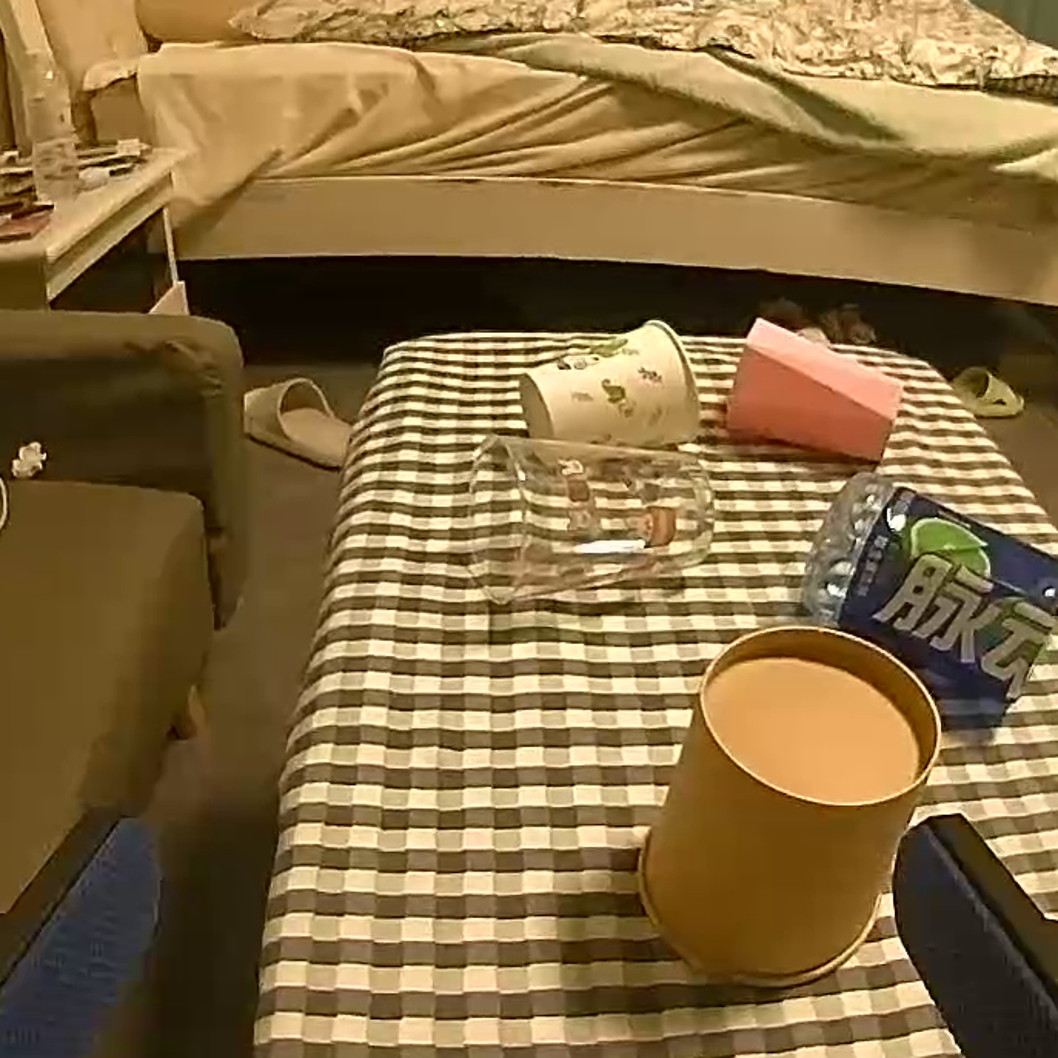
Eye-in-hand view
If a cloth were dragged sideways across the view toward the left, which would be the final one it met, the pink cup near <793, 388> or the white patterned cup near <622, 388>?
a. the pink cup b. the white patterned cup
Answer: b
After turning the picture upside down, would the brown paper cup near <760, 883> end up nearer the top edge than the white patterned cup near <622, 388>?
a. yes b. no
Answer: a
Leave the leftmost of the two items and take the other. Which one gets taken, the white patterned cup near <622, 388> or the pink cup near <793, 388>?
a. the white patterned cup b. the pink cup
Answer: b
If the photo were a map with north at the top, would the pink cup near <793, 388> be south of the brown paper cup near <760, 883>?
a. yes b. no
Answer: b
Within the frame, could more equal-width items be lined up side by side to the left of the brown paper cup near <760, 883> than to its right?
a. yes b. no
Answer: a
